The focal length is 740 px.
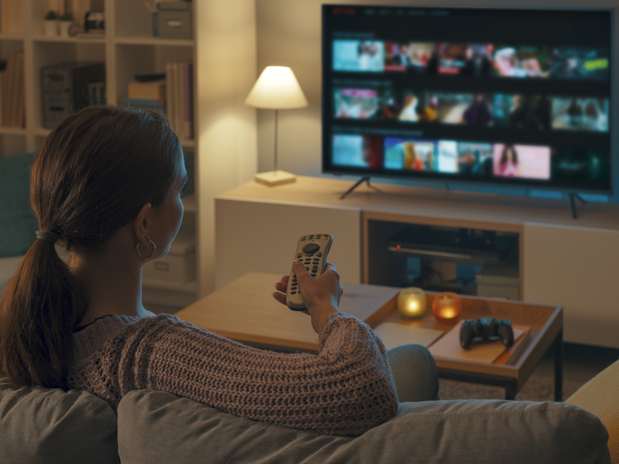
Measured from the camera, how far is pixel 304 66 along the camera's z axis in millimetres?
3768

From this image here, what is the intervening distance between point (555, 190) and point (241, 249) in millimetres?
1428

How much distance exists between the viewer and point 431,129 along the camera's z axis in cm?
337

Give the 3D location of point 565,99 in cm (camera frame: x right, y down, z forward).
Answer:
(107, -55, 313)

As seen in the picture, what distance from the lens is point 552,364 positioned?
3060mm

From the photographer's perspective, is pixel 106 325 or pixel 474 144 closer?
pixel 106 325

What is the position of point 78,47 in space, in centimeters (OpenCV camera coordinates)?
(-125, -100, 401)

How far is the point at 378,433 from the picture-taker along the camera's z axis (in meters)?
0.79

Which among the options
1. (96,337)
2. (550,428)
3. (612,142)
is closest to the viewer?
(550,428)

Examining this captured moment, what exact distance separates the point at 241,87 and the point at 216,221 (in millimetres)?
740

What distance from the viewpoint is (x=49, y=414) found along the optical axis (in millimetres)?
912

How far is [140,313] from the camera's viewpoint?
3.74 ft

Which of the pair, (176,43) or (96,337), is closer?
(96,337)

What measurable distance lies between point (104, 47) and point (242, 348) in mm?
3444

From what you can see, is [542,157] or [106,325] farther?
[542,157]

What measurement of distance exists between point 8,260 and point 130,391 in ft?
7.23

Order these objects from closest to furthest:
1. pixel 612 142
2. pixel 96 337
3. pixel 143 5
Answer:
pixel 96 337, pixel 612 142, pixel 143 5

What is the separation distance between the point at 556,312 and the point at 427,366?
896mm

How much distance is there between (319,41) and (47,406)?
3.05m

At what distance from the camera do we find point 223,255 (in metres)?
3.54

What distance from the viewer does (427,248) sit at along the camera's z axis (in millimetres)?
3356

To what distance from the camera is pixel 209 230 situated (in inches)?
144

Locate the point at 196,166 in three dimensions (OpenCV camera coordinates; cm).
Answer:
(-53, -31, 349)
